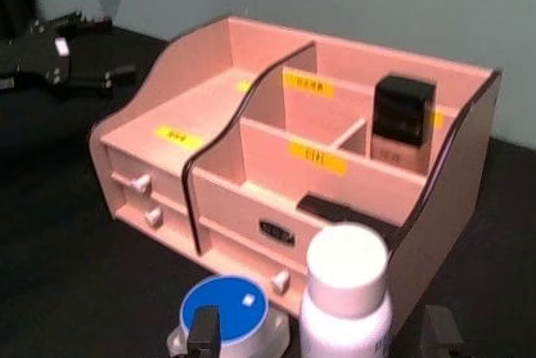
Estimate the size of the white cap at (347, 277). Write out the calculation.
Actual size ≈ 4.1 cm
Endpoints: (347, 223), (347, 317)
Size in pixels = 317 - 223 = 94 px
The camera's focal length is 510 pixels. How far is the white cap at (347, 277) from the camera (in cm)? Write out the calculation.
Depth = focal length · actual size / size in pixels = 510 · 4.1 / 94 = 22.2 cm
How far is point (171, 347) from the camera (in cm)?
31.5
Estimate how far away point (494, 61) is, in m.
0.54
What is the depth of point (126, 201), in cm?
46.9
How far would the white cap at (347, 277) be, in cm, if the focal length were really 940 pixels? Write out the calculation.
Depth = focal length · actual size / size in pixels = 940 · 4.1 / 94 = 41.0 cm
